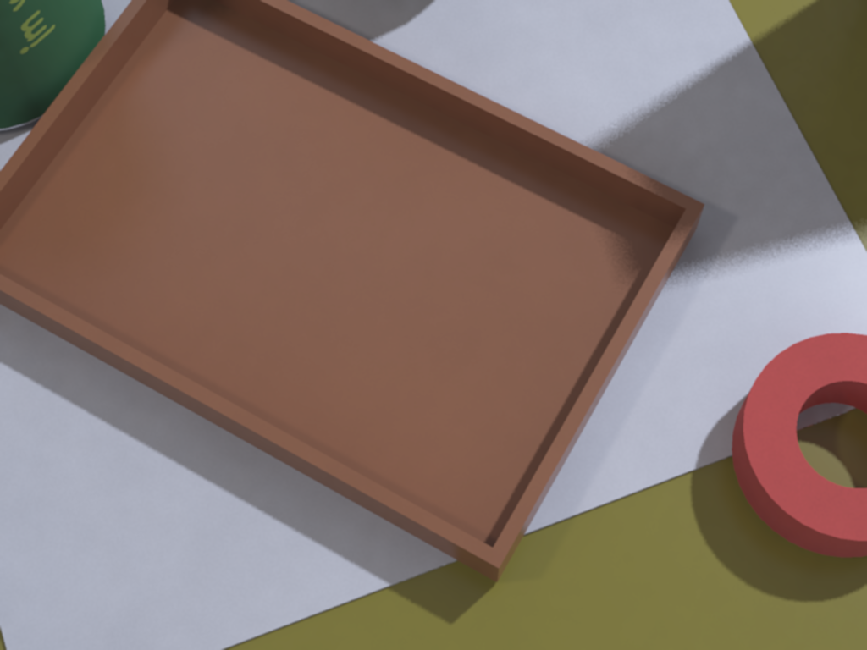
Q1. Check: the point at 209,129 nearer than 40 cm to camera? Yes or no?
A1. No.

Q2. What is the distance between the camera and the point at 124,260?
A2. It's about 46.5 cm away.

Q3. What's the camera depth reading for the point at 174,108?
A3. 48.5 cm, roughly.

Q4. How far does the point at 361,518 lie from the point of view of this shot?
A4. Maybe 43.5 cm.

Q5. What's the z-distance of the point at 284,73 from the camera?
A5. Roughly 49.0 cm.

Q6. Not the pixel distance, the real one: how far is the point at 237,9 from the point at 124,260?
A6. I get 9.6 cm.

